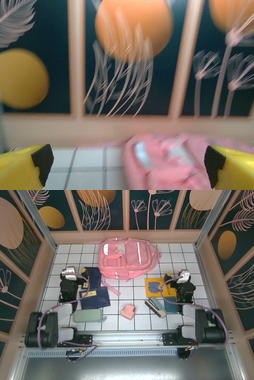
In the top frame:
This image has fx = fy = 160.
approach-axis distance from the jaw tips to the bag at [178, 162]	23.2 cm
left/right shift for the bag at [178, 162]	right 14.0 cm
